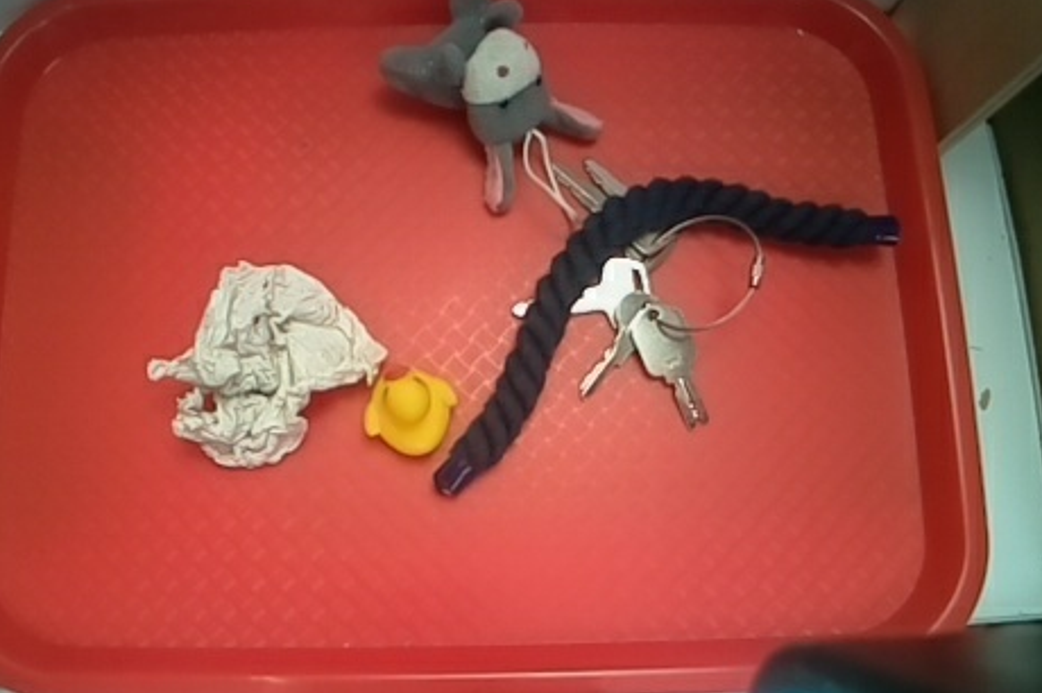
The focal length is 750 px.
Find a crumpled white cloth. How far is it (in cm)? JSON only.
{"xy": [257, 358], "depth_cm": 27.6}
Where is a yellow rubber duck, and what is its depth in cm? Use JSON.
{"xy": [413, 411], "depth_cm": 27.8}
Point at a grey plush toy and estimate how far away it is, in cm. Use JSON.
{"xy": [490, 78], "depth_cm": 27.8}
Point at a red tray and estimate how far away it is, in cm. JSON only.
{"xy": [460, 664], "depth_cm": 27.4}
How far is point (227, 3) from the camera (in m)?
0.312
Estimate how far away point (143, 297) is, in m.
0.302
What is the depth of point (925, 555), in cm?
29.1
